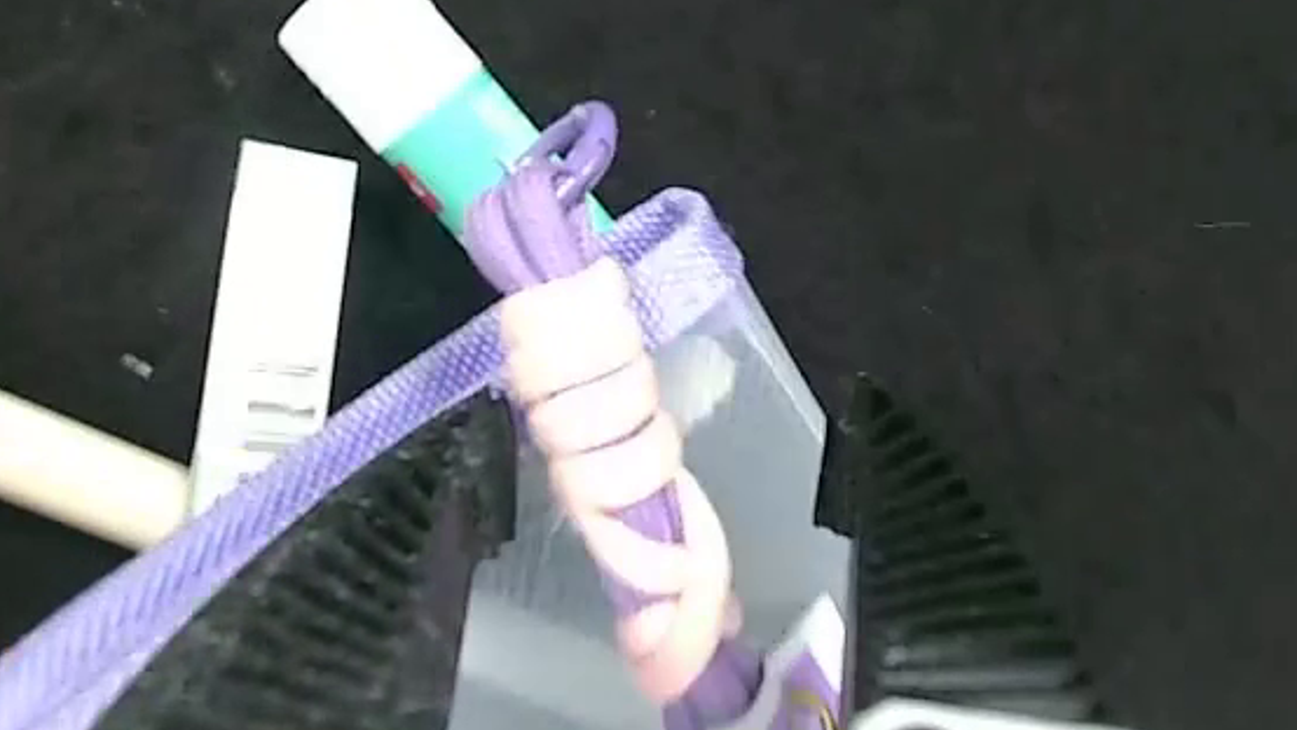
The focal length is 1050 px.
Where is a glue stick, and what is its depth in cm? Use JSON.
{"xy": [401, 66], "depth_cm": 14.7}
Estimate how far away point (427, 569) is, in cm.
10.2
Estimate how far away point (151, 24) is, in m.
0.15
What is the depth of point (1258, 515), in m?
0.19
